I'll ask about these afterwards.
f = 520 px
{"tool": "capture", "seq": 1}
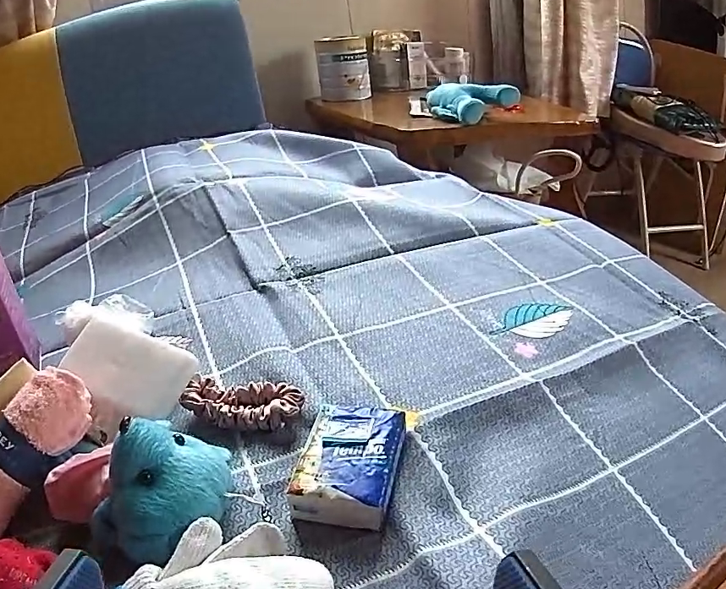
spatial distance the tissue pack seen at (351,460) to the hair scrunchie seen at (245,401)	4 inches
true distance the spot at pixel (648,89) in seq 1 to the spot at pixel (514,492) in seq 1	68 inches
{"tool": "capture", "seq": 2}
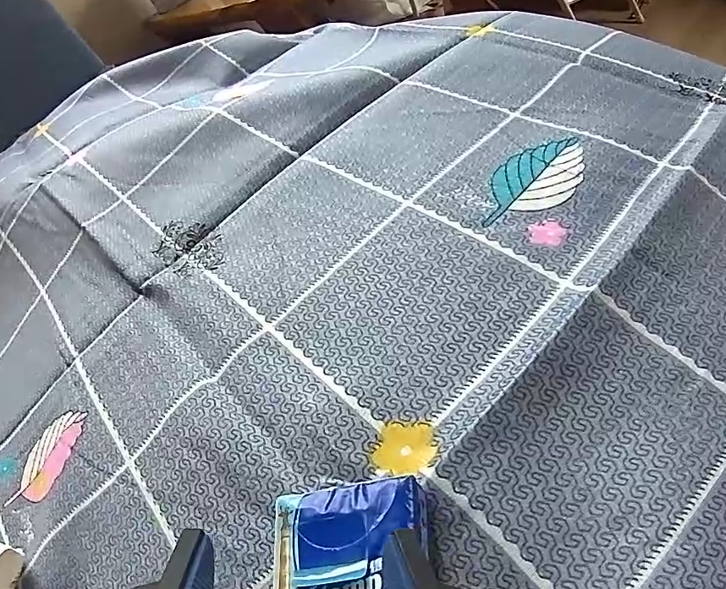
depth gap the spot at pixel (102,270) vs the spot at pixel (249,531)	6 inches
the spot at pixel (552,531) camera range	6 inches
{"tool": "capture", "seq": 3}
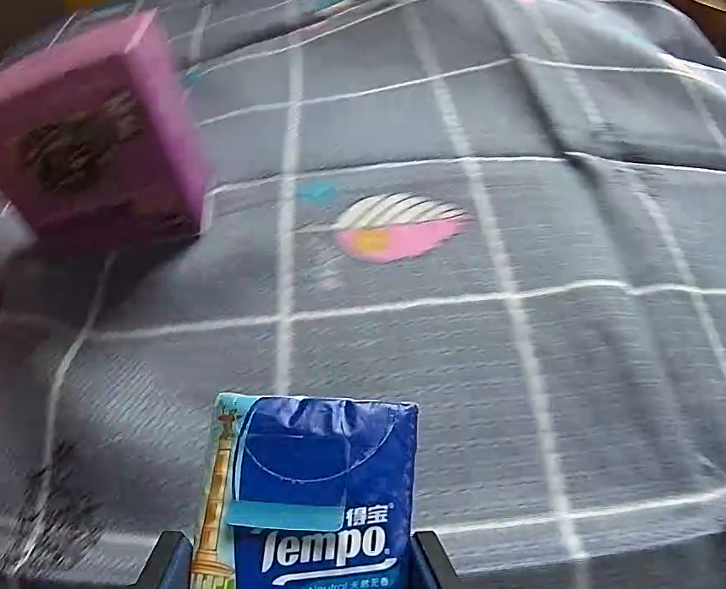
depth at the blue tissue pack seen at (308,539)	4 inches
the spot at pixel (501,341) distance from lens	9 inches
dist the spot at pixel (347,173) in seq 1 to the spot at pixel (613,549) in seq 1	24 inches
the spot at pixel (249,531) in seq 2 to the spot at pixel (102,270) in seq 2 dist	10 inches
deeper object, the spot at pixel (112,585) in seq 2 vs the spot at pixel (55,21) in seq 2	the spot at pixel (55,21) in seq 2
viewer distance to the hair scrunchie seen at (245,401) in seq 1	13 inches
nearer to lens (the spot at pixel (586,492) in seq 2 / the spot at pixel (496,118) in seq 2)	the spot at pixel (586,492) in seq 2
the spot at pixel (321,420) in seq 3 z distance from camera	5 inches
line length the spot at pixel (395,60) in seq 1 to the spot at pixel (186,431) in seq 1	49 inches
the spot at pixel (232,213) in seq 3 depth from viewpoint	11 inches
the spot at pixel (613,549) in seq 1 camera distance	9 inches
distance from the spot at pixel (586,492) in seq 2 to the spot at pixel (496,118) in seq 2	10 inches
